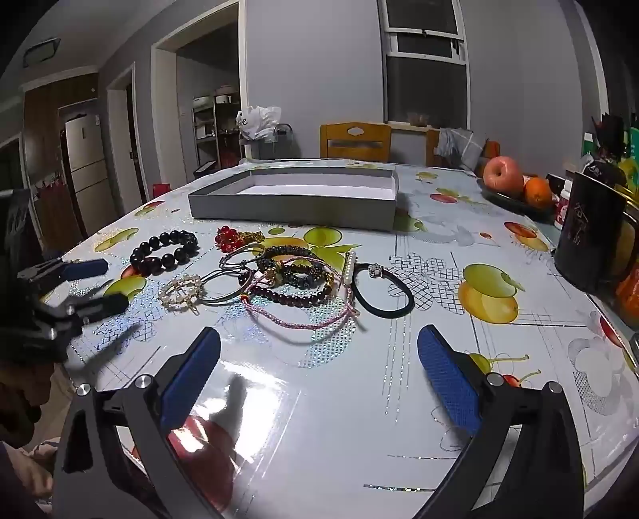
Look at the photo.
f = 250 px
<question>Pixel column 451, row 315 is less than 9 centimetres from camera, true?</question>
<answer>no</answer>
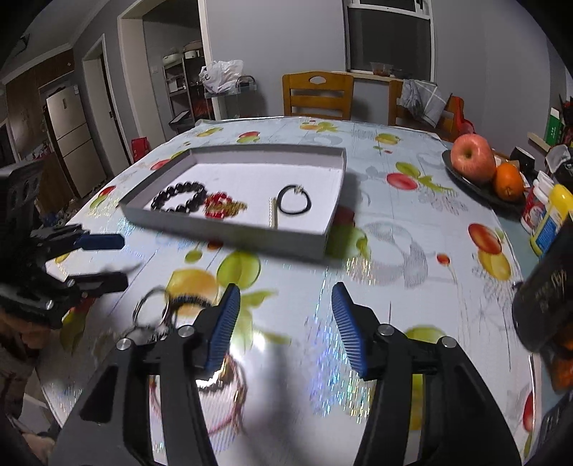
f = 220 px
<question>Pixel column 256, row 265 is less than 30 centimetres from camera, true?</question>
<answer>yes</answer>
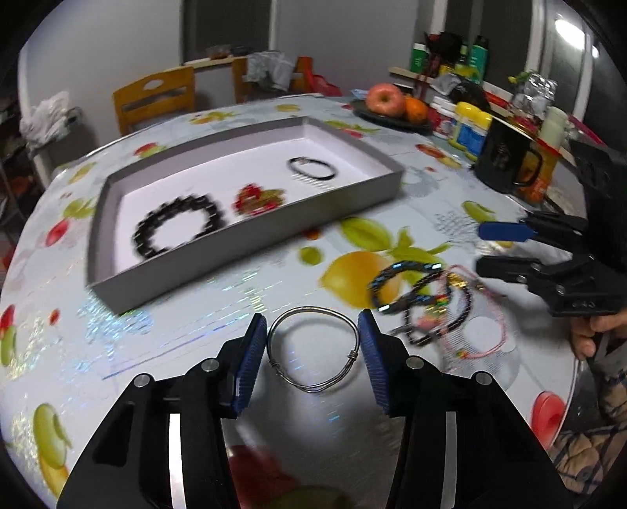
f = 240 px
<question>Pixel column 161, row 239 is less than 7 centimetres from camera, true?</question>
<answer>no</answer>
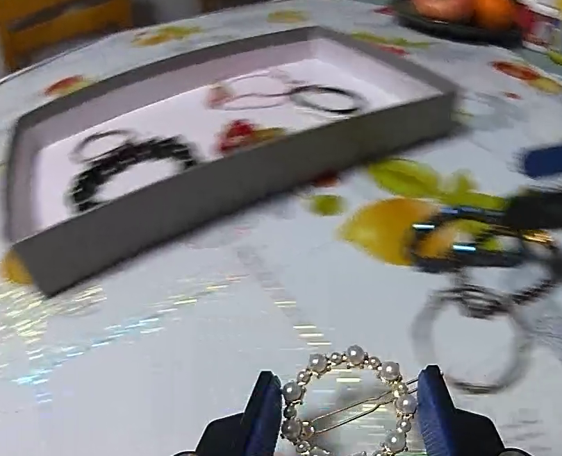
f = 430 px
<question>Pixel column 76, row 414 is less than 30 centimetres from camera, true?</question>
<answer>yes</answer>
